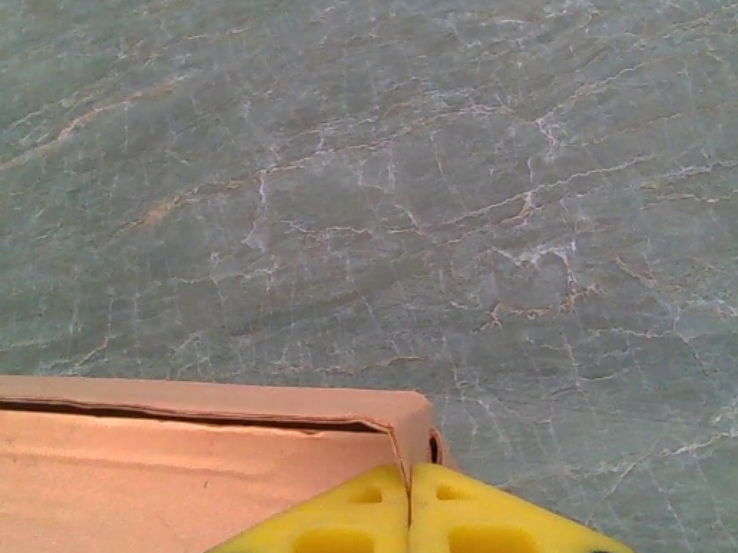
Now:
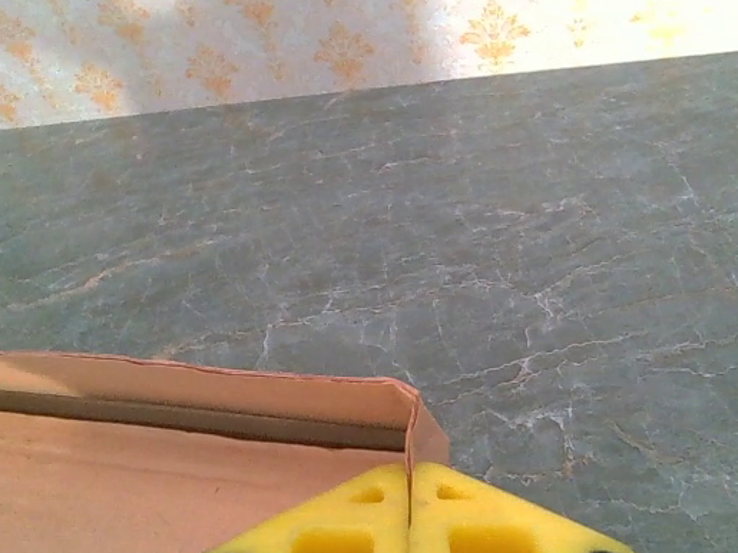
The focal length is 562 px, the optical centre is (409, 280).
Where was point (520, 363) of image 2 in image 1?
[523, 197]
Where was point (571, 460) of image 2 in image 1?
[574, 293]
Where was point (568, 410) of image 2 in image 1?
[571, 244]
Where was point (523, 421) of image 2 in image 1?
[528, 258]
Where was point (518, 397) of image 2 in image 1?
[521, 233]
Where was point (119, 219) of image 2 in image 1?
[74, 55]
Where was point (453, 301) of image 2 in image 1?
[451, 132]
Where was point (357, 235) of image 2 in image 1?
[341, 59]
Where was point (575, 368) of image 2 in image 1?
[578, 200]
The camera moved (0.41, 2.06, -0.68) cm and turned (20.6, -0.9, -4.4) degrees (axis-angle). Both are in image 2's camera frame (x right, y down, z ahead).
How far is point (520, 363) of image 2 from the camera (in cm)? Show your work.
Match in image 1: (523, 197)
Lens distortion: small
Without the rotation = (523, 197) rotated by (-20.6, 0.9, 4.4) degrees = (532, 411)
Parallax in y = 411 - 363 = 48 px
Pixels from centre = 411 - 280 = 131 px
Depth = (focal length * move down - pixels from centre * move ahead) / parallax = (562 * 2.06 - 131 * (-0.68)) / 48 = (1157.72 - (-89.08)) / 48 = 1246.8 / 48 = 26.0 cm
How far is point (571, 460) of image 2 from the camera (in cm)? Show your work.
Match in image 1: (574, 293)
Lens distortion: small
Without the rotation = (574, 293) rotated by (-20.6, 0.9, 4.4) degrees = (588, 521)
Parallax in y = 521 - 460 = 61 px
Pixels from centre = 521 - 280 = 241 px
Depth = (focal length * move down - pixels from centre * move ahead) / parallax = (562 * 2.06 - 241 * (-0.68)) / 61 = (1157.72 - (-163.88)) / 61 = 1321.6 / 61 = 21.7 cm
